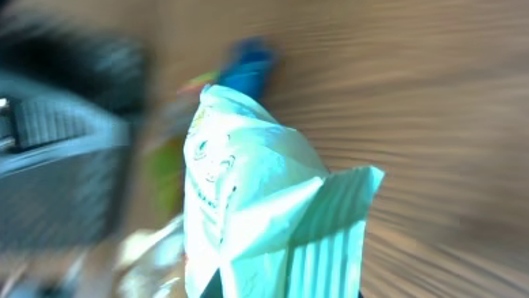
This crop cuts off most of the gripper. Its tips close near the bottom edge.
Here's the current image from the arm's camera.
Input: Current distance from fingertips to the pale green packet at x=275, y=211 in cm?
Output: 2.9 centimetres.
